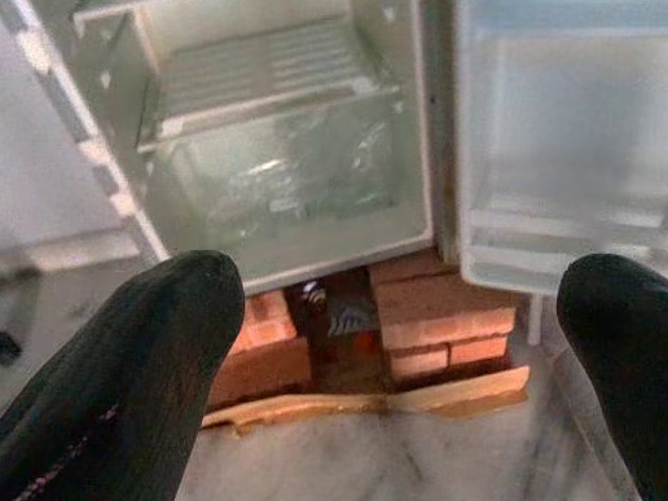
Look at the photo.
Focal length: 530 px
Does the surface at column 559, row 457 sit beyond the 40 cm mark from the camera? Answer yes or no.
Yes.
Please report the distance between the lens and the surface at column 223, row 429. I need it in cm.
About 90.8 cm.
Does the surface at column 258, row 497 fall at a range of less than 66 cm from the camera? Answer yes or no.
No.
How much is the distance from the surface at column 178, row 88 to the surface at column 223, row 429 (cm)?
Looks like 55.5 cm.
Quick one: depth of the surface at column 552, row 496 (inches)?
It's roughly 30.0 in from the lens.
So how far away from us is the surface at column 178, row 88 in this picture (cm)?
It's 79.6 cm away.
